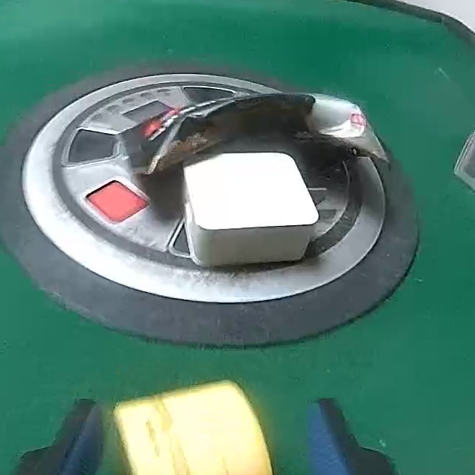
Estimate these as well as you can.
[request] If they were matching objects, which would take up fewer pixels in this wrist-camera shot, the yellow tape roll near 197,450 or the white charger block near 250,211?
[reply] the white charger block
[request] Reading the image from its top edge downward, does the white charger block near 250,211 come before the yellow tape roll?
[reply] yes
